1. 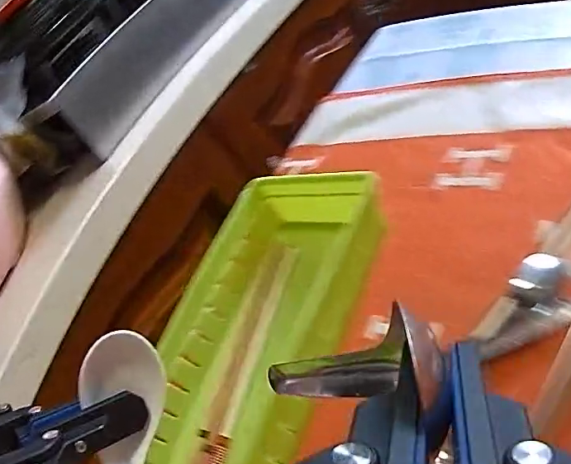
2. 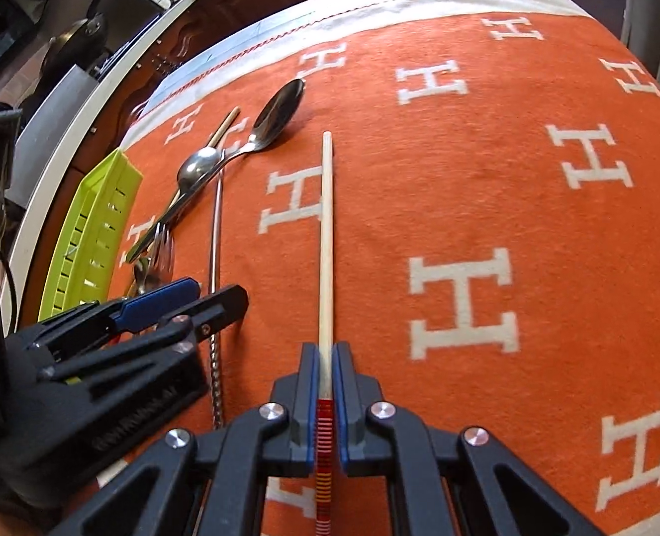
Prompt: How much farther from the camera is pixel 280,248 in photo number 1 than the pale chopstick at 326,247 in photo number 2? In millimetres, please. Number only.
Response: 258

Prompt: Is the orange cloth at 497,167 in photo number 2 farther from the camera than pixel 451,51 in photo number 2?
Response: No

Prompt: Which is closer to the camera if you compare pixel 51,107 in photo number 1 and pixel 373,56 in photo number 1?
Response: pixel 51,107 in photo number 1

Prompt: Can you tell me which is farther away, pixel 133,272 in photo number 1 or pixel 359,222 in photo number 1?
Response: pixel 133,272 in photo number 1

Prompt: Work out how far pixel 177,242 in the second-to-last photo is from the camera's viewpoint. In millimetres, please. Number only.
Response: 537

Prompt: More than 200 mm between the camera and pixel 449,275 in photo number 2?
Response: No

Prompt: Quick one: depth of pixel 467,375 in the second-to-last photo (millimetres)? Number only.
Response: 100

